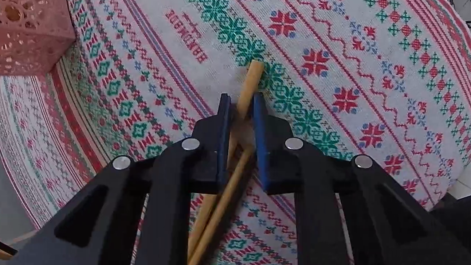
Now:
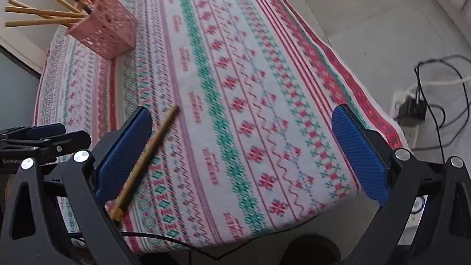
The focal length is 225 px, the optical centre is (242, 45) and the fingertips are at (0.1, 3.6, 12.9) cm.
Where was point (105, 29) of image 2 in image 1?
[16, 35]
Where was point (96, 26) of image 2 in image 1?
out of view
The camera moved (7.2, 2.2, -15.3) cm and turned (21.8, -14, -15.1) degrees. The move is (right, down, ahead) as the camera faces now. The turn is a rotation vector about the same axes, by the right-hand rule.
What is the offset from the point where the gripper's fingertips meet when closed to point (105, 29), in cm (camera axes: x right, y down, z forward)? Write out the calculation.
Match in image 1: (16, 35)
Lens distortion: too large to triangulate
Depth ≈ 28.8 cm
Right of the camera ≈ -20.4 cm
Down from the camera ≈ -2.4 cm
Offset = (right, down, depth) − fingertips = (-20.4, -2.4, 28.8) − (0.1, 3.6, 12.9) = (-20.5, -6.0, 15.9) cm
Between the fingers? no
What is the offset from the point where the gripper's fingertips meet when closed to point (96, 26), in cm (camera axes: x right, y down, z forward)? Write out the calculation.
Match in image 1: out of view, so can't triangulate
Depth ≈ 27.6 cm
Right of the camera ≈ -21.2 cm
Down from the camera ≈ -2.8 cm
Offset = (right, down, depth) − fingertips = (-21.2, -2.8, 27.6) − (0.1, 3.6, 12.9) = (-21.3, -6.4, 14.7) cm
Between the fingers? no
